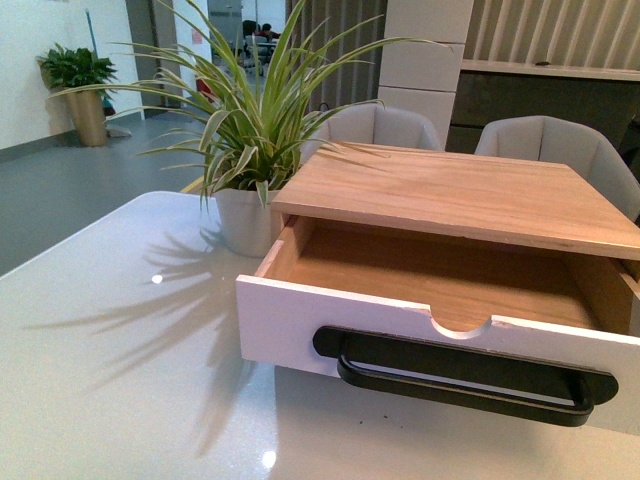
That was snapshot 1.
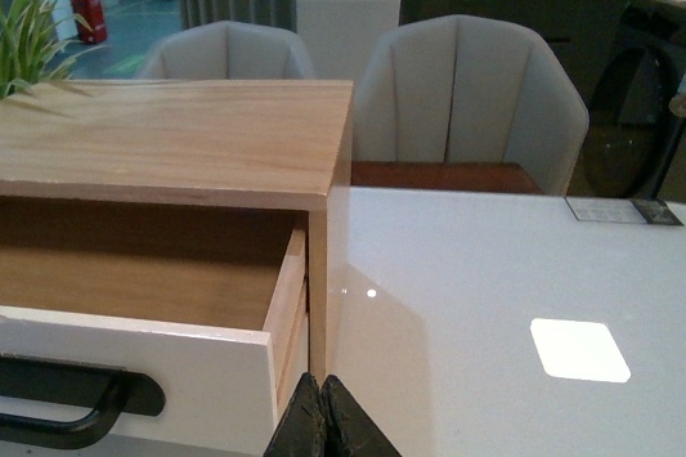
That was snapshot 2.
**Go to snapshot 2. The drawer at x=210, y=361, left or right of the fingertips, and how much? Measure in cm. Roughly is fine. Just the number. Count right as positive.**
-4

